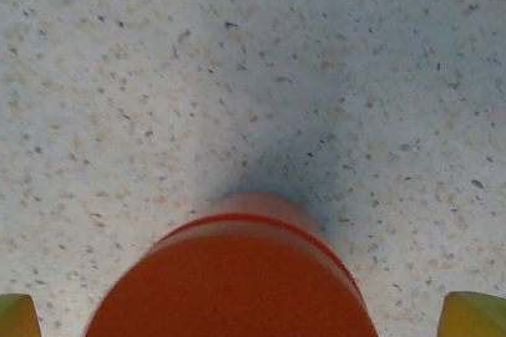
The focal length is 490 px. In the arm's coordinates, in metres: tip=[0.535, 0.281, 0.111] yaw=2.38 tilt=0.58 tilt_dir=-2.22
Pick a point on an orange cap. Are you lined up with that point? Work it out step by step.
Orange cap: pixel (237, 327)
Spot straight below the gripper: (237, 317)
Gap right in the picture ≈ 0.001 m
Gap up in the picture ≈ 0.003 m
Picture right, in the arm's axes = (cos(yaw), sin(yaw)) = (cos(2.38), sin(2.38)) = (-0.724, 0.690)
Picture up, in the arm's axes = (-sin(yaw), cos(yaw)) = (-0.690, -0.724)
Move = gap right * picture right + gap up * picture up = 0.001 * (-0.724, 0.690) + 0.003 * (-0.690, -0.724) = (-0.003, -0.001) m
Target = tip + move = (0.535, 0.281) + (-0.003, -0.001) = (0.532, 0.280) m
Length of the move = sqrt((-0.003)^2 + (-0.001)^2) = 0.003 m
Lined up (within 0.02 m)? 0.003 < 0.02, so yes
